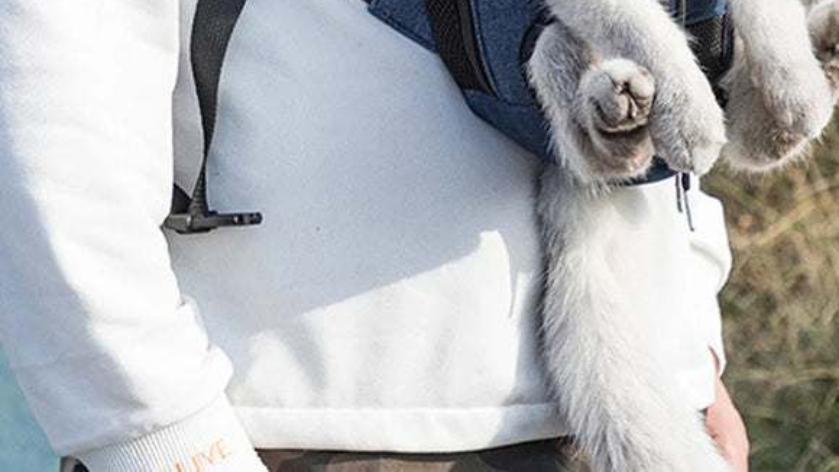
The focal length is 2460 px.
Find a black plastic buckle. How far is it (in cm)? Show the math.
Position in the image: (210, 220)
Edges: (162, 223), (262, 217)
Span in pixels = sqrt((262 - 162)^2 + (223 - 217)^2) = 100 px
Actual span ≈ 5.0 cm
Depth = focal length * actual span / span in pixels = 2460 * 5.0 / 100 = 123.0 cm
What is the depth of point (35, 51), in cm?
115.5
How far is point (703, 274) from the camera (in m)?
1.41
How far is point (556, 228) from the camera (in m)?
1.30
